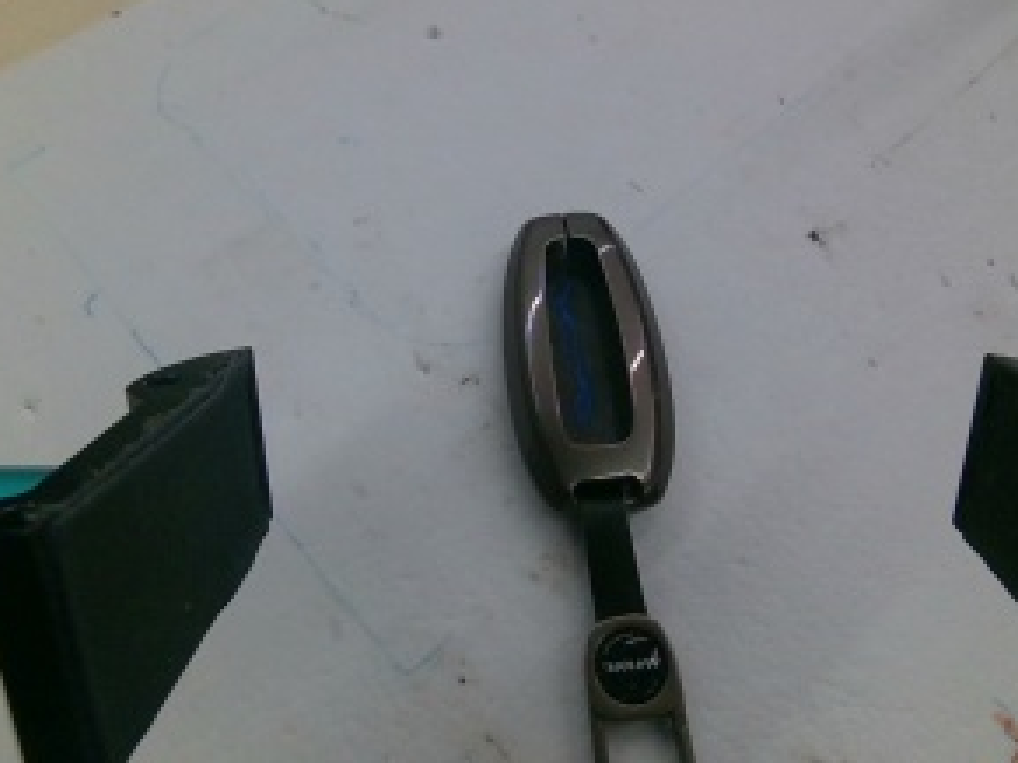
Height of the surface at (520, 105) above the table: 0 millimetres
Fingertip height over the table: 88 millimetres
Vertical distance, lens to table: 190 millimetres
